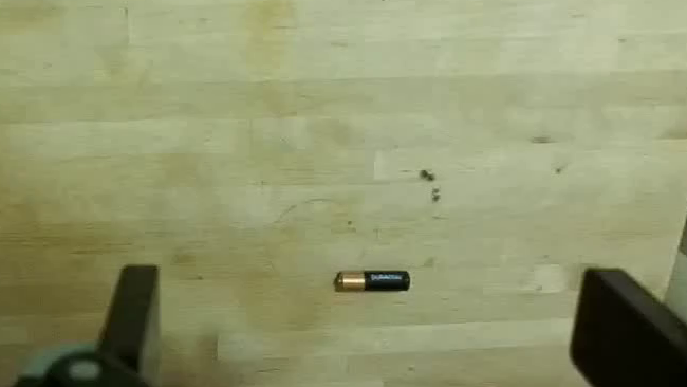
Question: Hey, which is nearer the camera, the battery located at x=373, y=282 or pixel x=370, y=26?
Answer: Pixel x=370, y=26.

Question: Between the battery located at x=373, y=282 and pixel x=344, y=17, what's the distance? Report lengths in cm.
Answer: roughly 18.8 centimeters

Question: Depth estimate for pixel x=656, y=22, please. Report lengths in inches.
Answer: Roughly 20.5 inches from the viewpoint.

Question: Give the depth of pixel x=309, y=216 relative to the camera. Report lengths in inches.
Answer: About 20.7 inches.

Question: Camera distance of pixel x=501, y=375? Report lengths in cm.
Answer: I'd estimate 61.7 centimeters.

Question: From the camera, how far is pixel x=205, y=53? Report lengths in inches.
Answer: It's 18.4 inches away.

